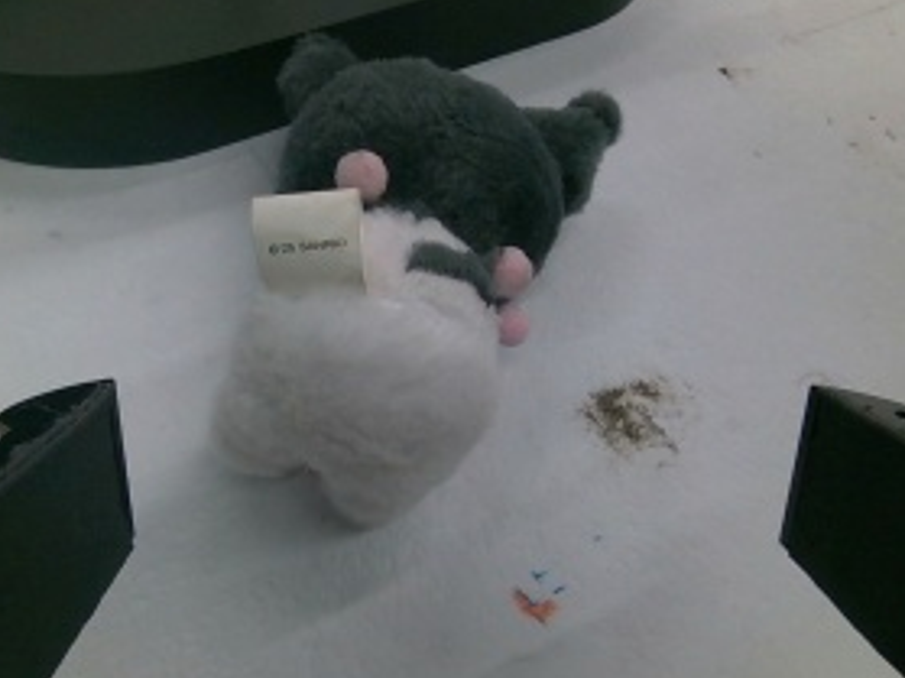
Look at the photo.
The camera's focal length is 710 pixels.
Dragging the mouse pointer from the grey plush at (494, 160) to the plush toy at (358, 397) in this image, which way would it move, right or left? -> left
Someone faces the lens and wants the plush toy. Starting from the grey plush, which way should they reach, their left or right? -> right
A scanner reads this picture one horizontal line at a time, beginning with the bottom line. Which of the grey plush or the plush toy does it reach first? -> the plush toy
